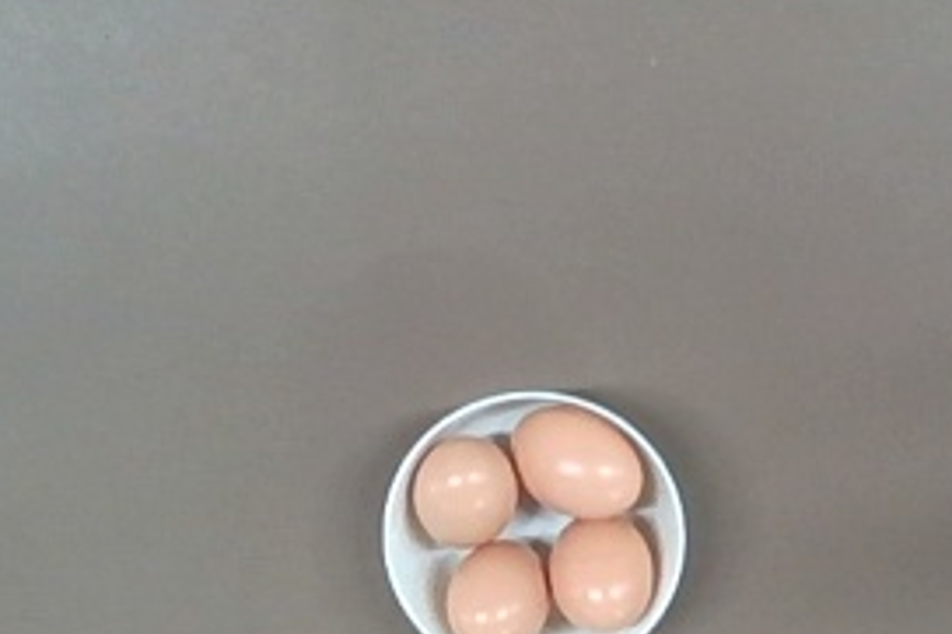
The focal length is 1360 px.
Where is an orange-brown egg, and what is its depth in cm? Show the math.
Pixel: (463, 478)
Opposite edges: (465, 439), (465, 544)
Apparent size = 544 - 439 = 105 px
Physical size ≈ 4.1 cm
Depth = focal length · physical size / apparent size = 1360 · 4.1 / 105 = 53.1 cm
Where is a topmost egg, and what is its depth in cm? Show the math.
Pixel: (575, 460)
Opposite edges: (516, 462), (638, 462)
Apparent size = 638 - 516 = 122 px
Physical size ≈ 4.9 cm
Depth = focal length · physical size / apparent size = 1360 · 4.9 / 122 = 54.6 cm
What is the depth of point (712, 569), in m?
0.585
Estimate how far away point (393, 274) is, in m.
0.563
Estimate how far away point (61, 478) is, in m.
0.576
